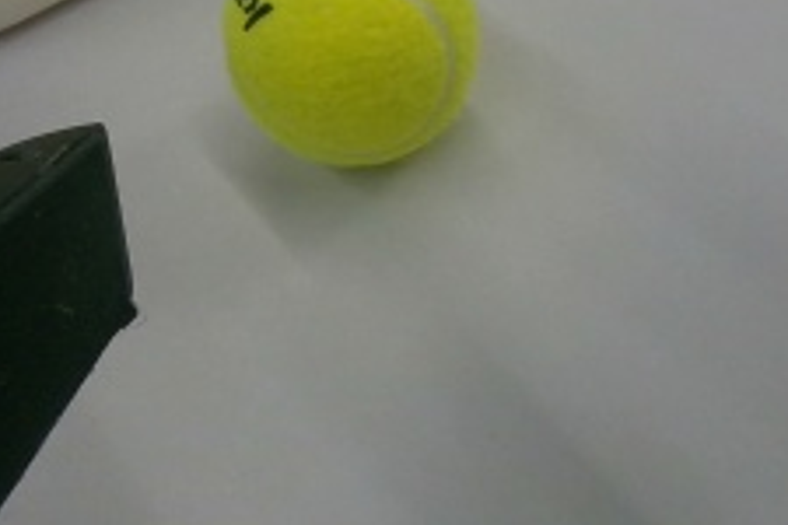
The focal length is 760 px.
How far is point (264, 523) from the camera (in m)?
0.16
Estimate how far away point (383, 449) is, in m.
0.17
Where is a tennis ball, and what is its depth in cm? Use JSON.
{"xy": [355, 33], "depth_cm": 17.2}
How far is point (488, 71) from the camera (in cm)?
24.2
